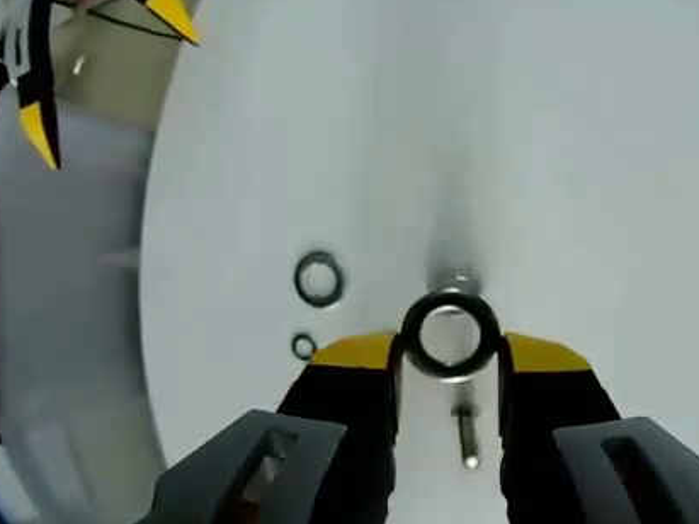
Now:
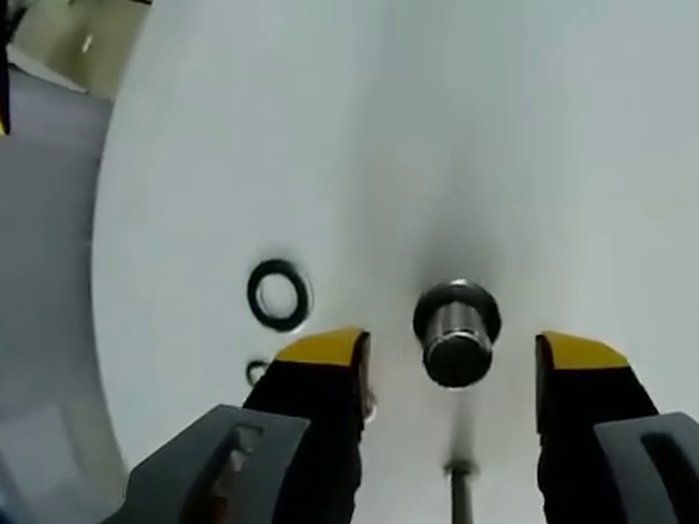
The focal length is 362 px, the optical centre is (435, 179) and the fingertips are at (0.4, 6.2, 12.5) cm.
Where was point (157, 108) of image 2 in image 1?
[198, 135]
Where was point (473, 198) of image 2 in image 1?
[464, 203]
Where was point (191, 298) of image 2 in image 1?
[238, 291]
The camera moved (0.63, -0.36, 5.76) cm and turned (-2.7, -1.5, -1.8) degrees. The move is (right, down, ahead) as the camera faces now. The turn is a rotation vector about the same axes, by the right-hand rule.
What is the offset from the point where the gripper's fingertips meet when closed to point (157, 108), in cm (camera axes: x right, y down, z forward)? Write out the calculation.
Match in image 1: (198, 135)
Lens distortion: too large to triangulate
Depth ≈ 18.3 cm
Right of the camera ≈ -18.3 cm
Down from the camera ≈ -4.7 cm
Offset = (right, down, depth) - fingertips = (-18.3, -4.7, 18.3) - (0.4, 6.2, 12.5) = (-18.7, -10.9, 5.8) cm
Between the fingers? no
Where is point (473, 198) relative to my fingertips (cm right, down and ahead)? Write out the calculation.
Match in image 1: (464, 203)
Lens distortion: small
With the camera's turn undone = (464, 203) rotated by (2.7, 1.5, 1.8) degrees = (473, 187)
Parallax in y = 187 - 198 = -11 px
Pixels from centre = 187 - 179 = 8 px
Depth = (focal length · move down - pixels from centre · move ahead) / parallax = (362 · (-0.36) - 8 · 5.76) / (-11) = (-130.32 - 46.08) / (-11) = -176.4 / (-11) = 16.0 cm
Right of the camera = (x - centre x) · depth / focal length = (473 - 435) · 16.0 / 362 = 1.7 cm
Down from the camera = (y - centre y) · depth / focal length = (198 - 179) · 16.0 / 362 = 0.8 cm
Offset = (right, down, depth) - fingertips = (1.7, 0.8, 16.0) - (0.4, 6.2, 12.5) = (1.3, -5.4, 3.5) cm
Between the fingers? no
